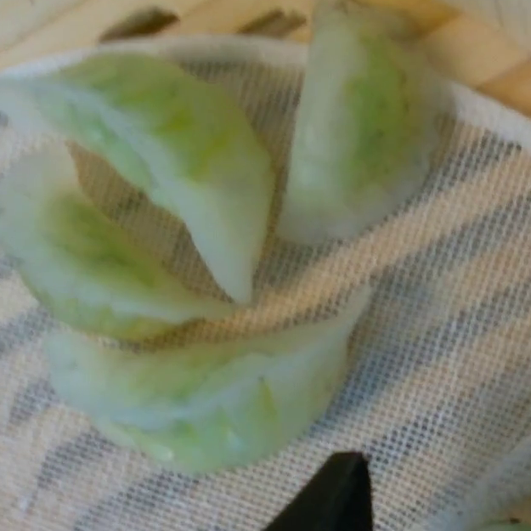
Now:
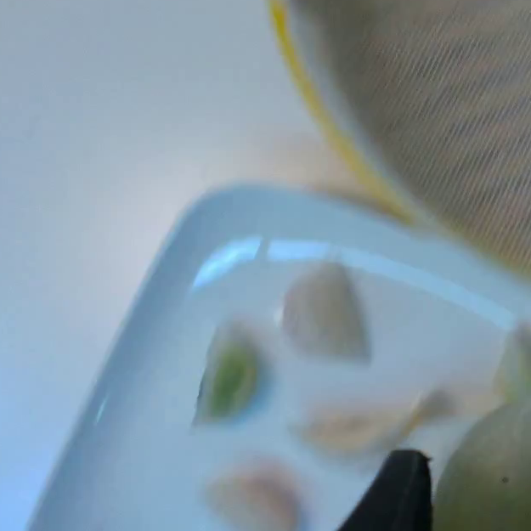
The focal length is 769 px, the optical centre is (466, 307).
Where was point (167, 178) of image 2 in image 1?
out of view
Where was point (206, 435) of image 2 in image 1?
out of view
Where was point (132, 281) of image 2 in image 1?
out of view
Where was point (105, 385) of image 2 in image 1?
out of view
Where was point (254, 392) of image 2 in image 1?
out of view
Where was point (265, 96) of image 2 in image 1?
out of view
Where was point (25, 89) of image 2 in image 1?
out of view
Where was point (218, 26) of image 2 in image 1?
out of view
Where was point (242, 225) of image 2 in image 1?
out of view
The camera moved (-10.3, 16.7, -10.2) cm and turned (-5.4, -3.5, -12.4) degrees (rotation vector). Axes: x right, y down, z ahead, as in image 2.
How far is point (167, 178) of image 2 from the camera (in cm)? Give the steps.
In image 1: out of view, so can't triangulate
Depth ≈ 32.7 cm
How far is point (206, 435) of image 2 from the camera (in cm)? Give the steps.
In image 1: out of view, so can't triangulate
Depth ≈ 32.2 cm
